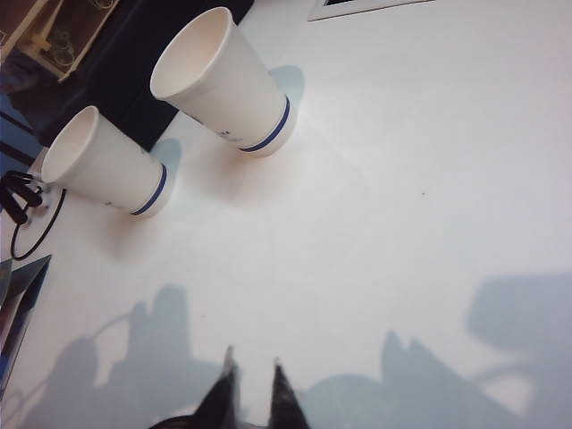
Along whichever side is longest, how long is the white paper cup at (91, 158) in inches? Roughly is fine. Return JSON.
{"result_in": 4}
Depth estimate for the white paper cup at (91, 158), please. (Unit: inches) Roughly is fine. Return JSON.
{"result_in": 12}
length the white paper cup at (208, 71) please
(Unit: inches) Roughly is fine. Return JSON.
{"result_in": 4}
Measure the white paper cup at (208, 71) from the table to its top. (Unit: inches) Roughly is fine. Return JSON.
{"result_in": 3}
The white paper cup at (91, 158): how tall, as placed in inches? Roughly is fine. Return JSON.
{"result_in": 3}
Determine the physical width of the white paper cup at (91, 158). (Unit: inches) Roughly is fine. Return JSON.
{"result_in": 2}
